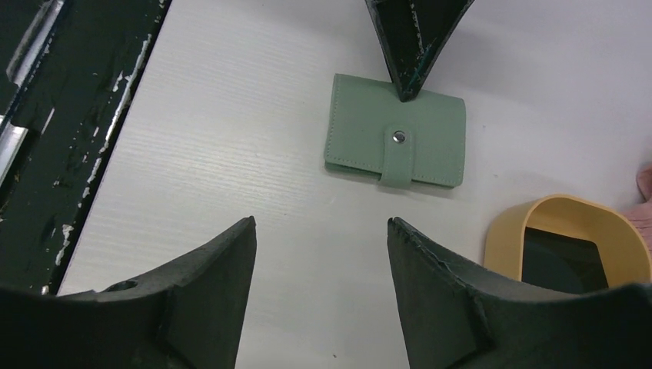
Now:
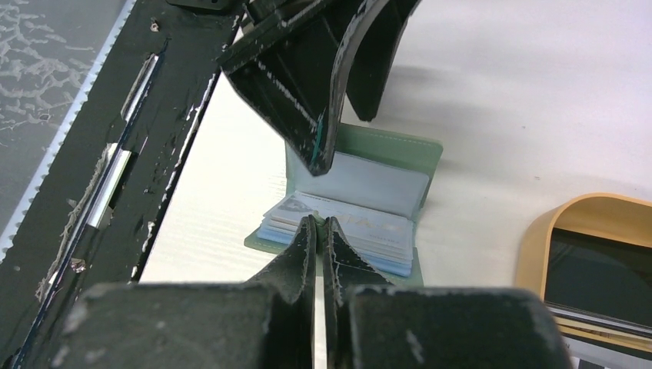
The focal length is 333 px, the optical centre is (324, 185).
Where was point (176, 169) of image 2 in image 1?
[102, 155]
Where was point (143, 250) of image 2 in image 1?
[57, 263]
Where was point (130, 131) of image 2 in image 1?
[24, 100]
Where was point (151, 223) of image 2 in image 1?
[67, 226]
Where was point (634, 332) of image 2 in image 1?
hidden
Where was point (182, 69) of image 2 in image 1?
[103, 22]
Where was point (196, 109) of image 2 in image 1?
[127, 78]
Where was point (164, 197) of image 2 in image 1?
[85, 191]
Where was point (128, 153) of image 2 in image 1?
[22, 130]
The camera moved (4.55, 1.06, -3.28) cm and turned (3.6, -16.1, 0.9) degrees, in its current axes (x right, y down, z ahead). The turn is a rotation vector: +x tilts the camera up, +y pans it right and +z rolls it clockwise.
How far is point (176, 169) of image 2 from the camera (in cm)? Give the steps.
Match in image 1: (102, 155)
Lens distortion: small
Corrected for the turn = (102, 155) rotated by (-3.6, 16.1, -0.9) degrees = (219, 181)
Disparity in x = 219 − 176 = 43 px
Pixels from centre = 219 − 324 = -105 px
Depth = (focal length × move right − pixels from centre × move ahead) / disparity = (333 × 4.55 − (-105) × (-3.28)) / 43 = (1515.15 − 344.4) / 43 = 1170.75 / 43 = 27.2 cm
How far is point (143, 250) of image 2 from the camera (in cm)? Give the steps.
Match in image 1: (57, 263)
Lens distortion: small
Corrected for the turn = (57, 263) rotated by (-3.6, 16.1, -0.9) degrees = (184, 274)
Disparity in x = 184 − 143 = 41 px
Pixels from centre = 184 − 324 = -140 px
Depth = (focal length × move right − pixels from centre × move ahead) / disparity = (333 × 4.55 − (-140) × (-3.28)) / 41 = (1515.15 − 459.2) / 41 = 1055.95 / 41 = 25.8 cm
